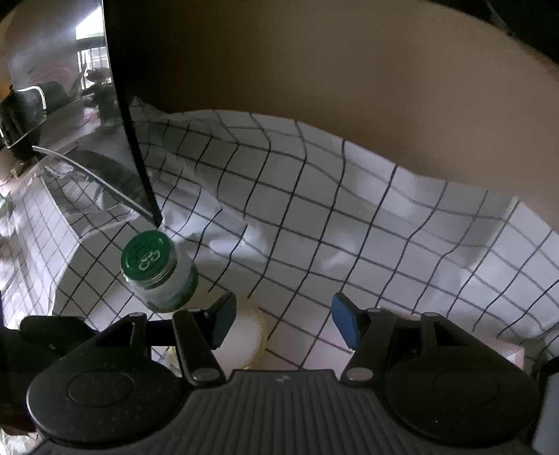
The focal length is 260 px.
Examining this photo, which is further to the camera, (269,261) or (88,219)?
(88,219)

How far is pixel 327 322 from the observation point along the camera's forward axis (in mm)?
279

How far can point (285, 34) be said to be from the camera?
0.548 feet

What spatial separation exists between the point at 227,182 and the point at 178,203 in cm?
9.3

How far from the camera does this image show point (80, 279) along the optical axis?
294mm

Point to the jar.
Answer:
(157,273)

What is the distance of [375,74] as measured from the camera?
0.162 m

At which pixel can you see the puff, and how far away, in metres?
(245, 333), 0.259 metres

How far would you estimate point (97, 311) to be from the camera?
0.290 metres

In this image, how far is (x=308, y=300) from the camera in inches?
11.59

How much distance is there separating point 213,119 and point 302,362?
272mm

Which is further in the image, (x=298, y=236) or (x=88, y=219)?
(x=88, y=219)

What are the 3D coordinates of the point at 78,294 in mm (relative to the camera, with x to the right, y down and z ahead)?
(-310, 89, 290)

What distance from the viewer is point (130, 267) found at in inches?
9.37

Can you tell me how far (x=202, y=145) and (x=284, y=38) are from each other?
17.2cm

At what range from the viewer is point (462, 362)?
51 millimetres

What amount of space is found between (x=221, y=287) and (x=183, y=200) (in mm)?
129

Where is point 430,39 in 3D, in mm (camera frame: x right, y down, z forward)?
(99, -133, 119)
